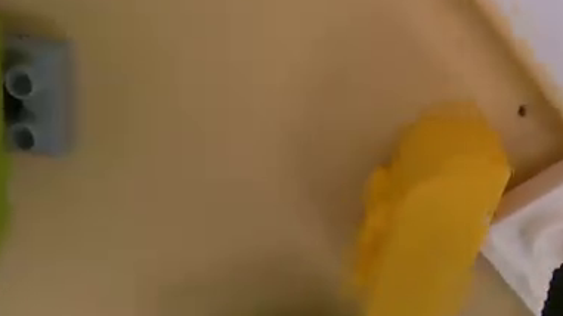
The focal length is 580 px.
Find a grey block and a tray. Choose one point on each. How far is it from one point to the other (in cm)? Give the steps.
Grey block: at (52, 99), depth ≈ 16.2 cm
Tray: at (178, 24), depth ≈ 15.5 cm
Offset in the image plane ≈ 4.2 cm
Depth offset = 16.2 - 15.5 = 0.7 cm
Straight-line distance = √(offset in the image plane² + depth offset²) = √(4.2² + 0.7²) = 4.3 cm
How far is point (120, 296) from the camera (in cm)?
19.2
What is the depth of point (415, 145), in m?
0.142
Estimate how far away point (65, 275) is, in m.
0.194
